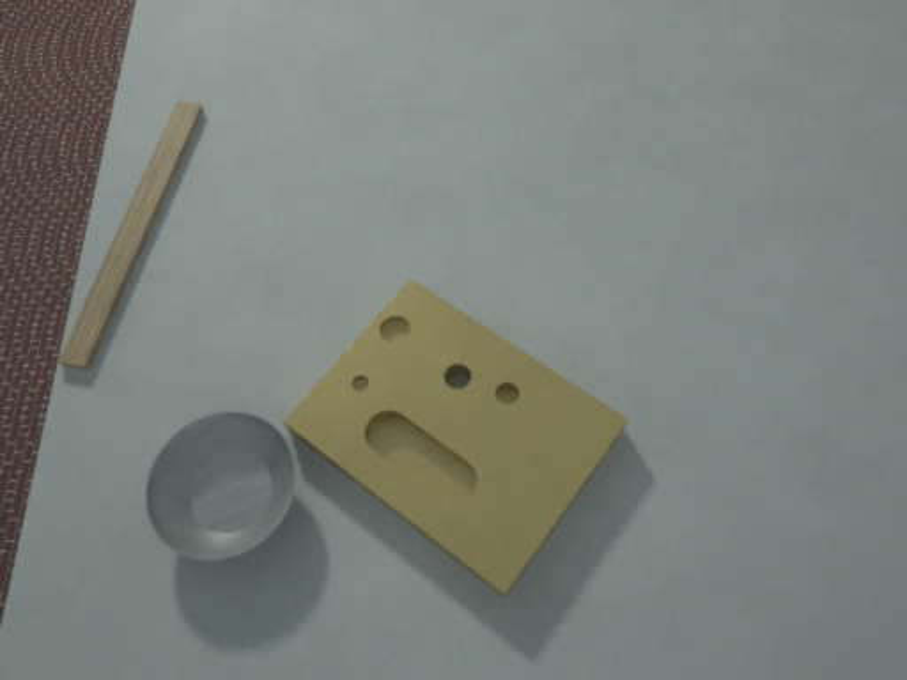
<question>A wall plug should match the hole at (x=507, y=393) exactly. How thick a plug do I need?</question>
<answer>1.4 cm.</answer>
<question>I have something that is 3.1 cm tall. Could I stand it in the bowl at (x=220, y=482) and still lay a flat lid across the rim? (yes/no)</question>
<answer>No.</answer>
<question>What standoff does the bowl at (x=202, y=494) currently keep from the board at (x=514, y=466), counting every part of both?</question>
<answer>0.7 cm.</answer>
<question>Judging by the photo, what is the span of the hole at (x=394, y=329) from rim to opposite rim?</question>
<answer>1.9 cm.</answer>
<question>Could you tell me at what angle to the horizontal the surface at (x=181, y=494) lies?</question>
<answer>36°.</answer>
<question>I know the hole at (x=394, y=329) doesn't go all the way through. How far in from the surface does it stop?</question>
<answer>0.6 cm.</answer>
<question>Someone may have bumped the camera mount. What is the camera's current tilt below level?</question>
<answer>64°.</answer>
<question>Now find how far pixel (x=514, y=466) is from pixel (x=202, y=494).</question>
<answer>18.3 cm.</answer>
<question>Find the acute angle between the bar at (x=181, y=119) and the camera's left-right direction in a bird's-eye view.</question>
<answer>79°.</answer>
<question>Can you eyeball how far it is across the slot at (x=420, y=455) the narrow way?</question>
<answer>2.7 cm.</answer>
